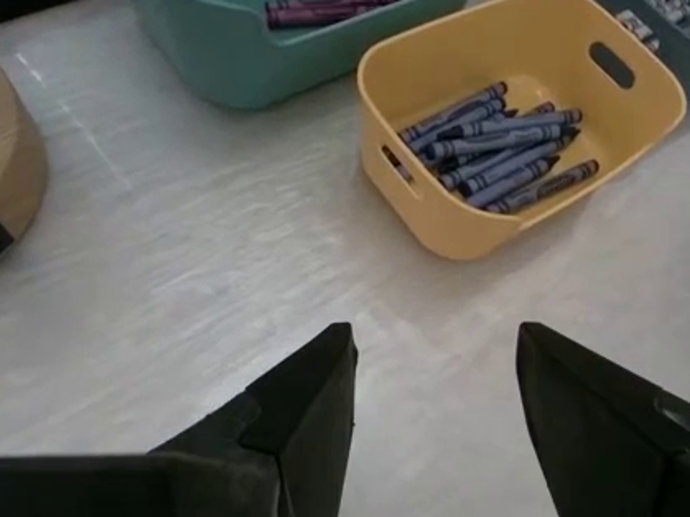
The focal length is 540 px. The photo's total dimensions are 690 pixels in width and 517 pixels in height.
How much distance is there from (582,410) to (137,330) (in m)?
0.200

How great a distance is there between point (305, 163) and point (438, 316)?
0.351 ft

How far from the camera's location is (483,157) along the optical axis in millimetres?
288

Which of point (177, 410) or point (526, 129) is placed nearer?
point (177, 410)

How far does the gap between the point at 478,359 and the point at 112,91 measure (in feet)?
0.764

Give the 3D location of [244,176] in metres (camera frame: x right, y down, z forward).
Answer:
(-0.051, -0.042, 0.277)

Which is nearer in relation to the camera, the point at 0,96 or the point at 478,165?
the point at 0,96

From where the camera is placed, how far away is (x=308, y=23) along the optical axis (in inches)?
12.57

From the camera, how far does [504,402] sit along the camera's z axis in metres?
0.240

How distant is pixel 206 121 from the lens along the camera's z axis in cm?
28.9

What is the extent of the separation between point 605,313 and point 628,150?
0.311 feet

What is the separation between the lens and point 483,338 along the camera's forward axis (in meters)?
0.254

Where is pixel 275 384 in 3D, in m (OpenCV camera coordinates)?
(-0.010, 0.018, 0.079)

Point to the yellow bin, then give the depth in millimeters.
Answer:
(516, 121), 290 millimeters

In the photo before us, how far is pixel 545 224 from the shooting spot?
288 mm

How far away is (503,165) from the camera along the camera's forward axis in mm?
284

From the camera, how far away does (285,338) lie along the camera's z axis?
0.241 m
